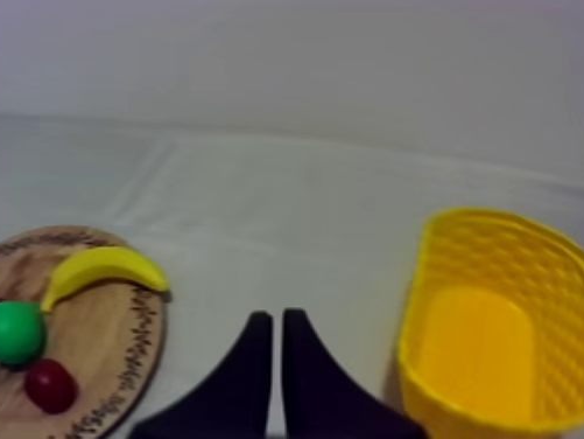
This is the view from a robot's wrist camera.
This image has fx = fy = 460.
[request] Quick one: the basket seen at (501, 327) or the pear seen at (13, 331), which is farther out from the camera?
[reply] The basket.
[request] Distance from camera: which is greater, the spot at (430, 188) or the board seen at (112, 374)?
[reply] The spot at (430, 188).
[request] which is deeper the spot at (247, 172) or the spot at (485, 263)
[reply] The spot at (247, 172).
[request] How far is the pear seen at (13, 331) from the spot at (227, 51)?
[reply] 0.452 m.
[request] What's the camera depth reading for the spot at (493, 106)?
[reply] 0.572 m.
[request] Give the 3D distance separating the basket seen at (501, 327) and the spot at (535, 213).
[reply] 0.209 m.
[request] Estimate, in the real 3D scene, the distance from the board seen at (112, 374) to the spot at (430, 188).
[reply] 0.443 m.
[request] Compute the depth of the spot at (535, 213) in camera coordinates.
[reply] 0.553 m.
